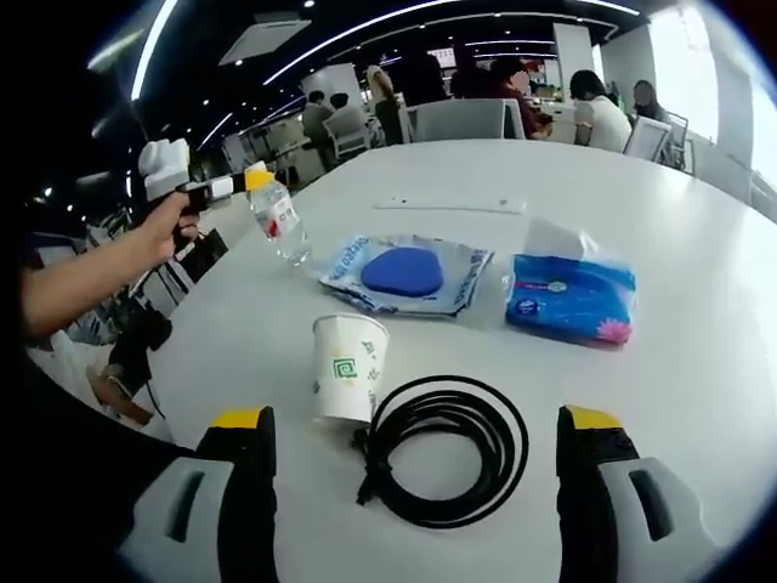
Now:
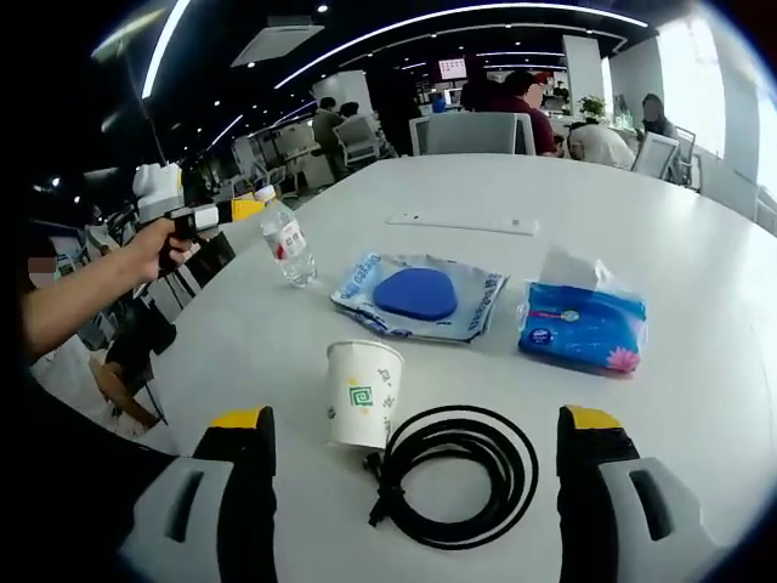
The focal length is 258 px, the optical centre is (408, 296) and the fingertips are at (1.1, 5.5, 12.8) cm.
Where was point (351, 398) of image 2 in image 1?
[335, 370]
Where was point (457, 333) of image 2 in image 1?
[442, 307]
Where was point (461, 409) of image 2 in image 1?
[448, 380]
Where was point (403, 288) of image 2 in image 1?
[390, 267]
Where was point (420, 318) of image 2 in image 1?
[406, 295]
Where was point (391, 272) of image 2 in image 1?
[378, 253]
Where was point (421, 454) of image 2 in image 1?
[409, 429]
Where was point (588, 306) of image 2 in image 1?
[575, 277]
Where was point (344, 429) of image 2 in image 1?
[328, 402]
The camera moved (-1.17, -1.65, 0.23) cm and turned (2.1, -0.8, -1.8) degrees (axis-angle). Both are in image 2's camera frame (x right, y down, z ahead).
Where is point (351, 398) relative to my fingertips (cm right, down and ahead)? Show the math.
Same point in image 1: (335, 370)
Lens distortion: too large to triangulate
Depth ≈ 18.2 cm
Right of the camera ≈ -4.3 cm
Down from the camera ≈ 7.8 cm
From the fingertips = (right, down, depth) - fingertips = (-4.3, 7.8, 18.2) - (1.1, 5.5, 12.8) = (-5.4, 2.3, 5.4) cm
Is that point where the fingertips would close? no
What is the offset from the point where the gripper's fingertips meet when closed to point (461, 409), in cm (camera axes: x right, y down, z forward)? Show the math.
Same point in image 1: (448, 380)
Lens distortion: too large to triangulate
Depth ≈ 20.3 cm
Right of the camera ≈ 4.6 cm
Down from the camera ≈ 9.8 cm
From the fingertips = (right, down, depth) - fingertips = (4.6, 9.8, 20.3) - (1.1, 5.5, 12.8) = (3.5, 4.3, 7.5) cm
Is that point where the fingertips would close? no
